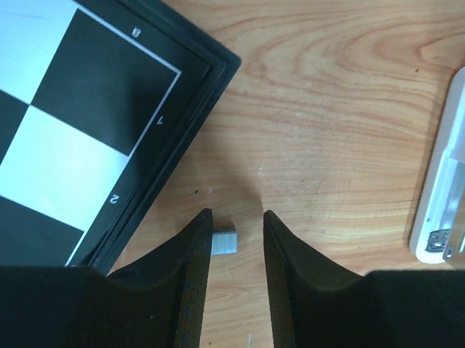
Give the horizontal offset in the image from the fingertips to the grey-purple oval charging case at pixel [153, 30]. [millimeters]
Grey-purple oval charging case not found
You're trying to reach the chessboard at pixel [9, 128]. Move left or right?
left
